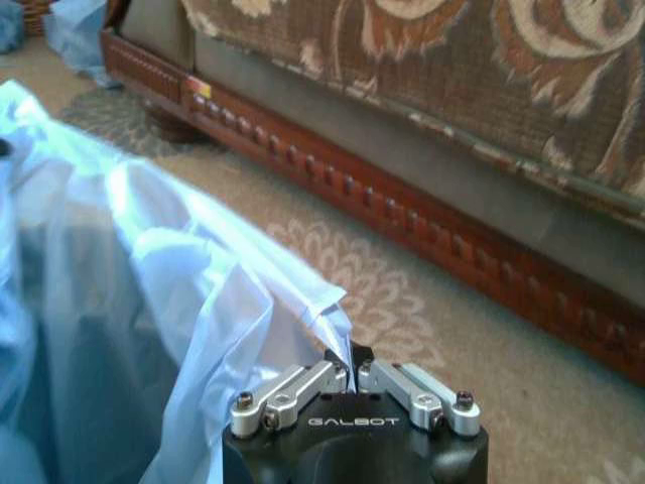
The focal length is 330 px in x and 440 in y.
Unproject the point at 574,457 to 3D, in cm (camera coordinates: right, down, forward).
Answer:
(35.5, 22.3, 46.4)

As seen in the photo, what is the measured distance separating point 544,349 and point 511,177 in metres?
0.276

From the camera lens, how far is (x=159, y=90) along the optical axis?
707mm

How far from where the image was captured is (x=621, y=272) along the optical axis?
448 mm

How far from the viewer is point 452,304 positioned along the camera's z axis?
627 millimetres

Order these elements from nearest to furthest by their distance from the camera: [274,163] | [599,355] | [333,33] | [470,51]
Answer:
[470,51] < [333,33] < [599,355] < [274,163]

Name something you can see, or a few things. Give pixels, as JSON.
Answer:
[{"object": "garbage bag", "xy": [152, 303]}]

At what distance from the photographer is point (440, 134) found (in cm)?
41.1

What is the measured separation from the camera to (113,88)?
3.013 feet

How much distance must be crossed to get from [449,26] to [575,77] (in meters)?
0.131

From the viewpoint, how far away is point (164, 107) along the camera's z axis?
72.2 centimetres

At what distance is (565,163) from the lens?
1.150 feet

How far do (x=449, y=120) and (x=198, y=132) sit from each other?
0.653 metres

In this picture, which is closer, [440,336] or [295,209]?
[440,336]

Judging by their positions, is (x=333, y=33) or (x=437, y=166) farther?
(x=437, y=166)

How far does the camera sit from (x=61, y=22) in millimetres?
828

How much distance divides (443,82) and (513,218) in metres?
0.208

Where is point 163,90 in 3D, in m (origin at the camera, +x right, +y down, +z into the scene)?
(-0.349, -0.255, 0.701)
